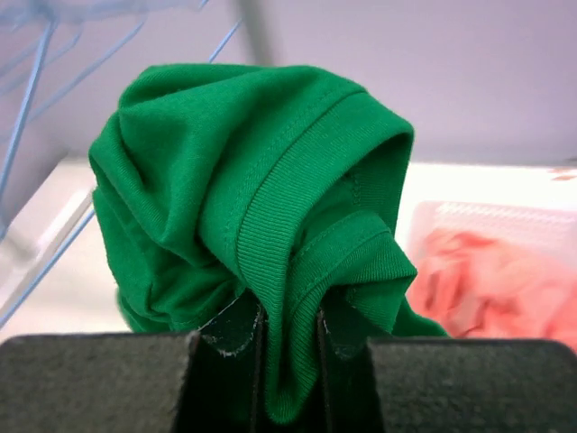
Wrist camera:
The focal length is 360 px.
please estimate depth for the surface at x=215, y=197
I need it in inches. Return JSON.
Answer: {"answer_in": 3.9}
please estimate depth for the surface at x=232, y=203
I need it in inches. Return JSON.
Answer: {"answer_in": 3.7}
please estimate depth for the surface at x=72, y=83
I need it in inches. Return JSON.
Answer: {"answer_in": 27.5}
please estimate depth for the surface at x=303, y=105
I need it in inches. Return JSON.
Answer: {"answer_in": 4.0}
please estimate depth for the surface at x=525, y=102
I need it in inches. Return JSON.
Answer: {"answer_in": 21.7}
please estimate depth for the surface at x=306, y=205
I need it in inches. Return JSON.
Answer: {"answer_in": 3.5}
